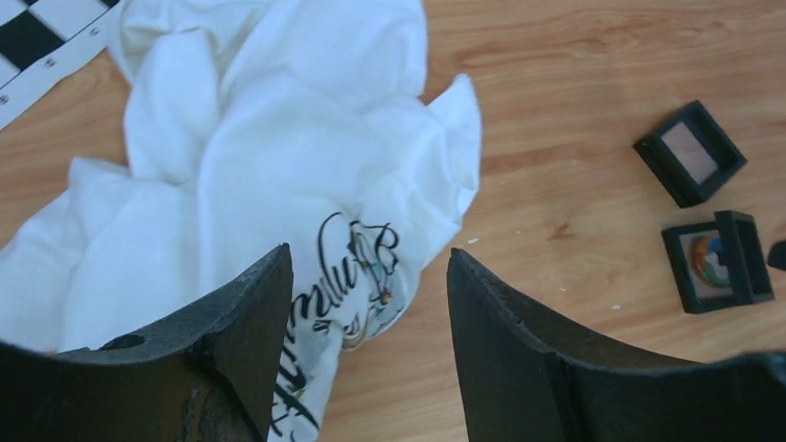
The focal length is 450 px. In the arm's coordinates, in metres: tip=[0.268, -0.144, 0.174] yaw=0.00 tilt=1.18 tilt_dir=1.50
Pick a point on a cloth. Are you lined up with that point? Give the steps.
Cloth: pixel (290, 148)
Going straight down, the gripper lands at: (339, 286)
Error right in the picture: about -0.030 m
Error up in the picture: about 0.074 m
Picture right, in the arm's axes = (cos(yaw), sin(yaw)) = (cos(0.00), sin(0.00)) = (1.000, 0.000)
Picture up, in the arm's axes = (-sin(yaw), cos(yaw)) = (0.000, 1.000)
Move = error right * picture right + error up * picture up = -0.030 * (1.000, 0.000) + 0.074 * (0.000, 1.000) = (-0.030, 0.074) m
New position = tip + move = (0.268, -0.144) + (-0.030, 0.074) = (0.238, -0.070) m
Length of the move = sqrt((-0.030)^2 + 0.074^2) = 0.080 m
Lined up (within 0.02 m)? 0.080 >= 0.02, so no
